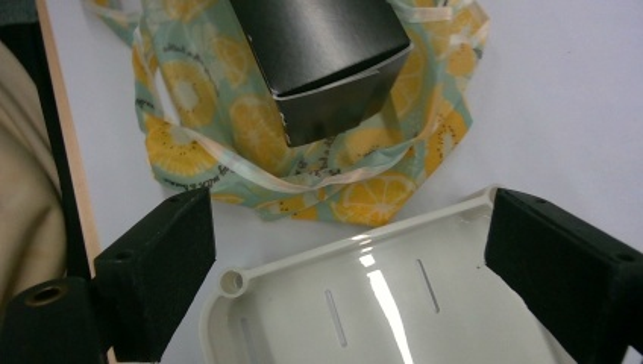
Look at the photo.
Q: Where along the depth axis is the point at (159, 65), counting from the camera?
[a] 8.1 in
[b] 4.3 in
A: a
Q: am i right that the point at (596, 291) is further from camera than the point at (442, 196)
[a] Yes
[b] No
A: b
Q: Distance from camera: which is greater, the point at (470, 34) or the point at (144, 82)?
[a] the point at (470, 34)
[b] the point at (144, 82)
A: a
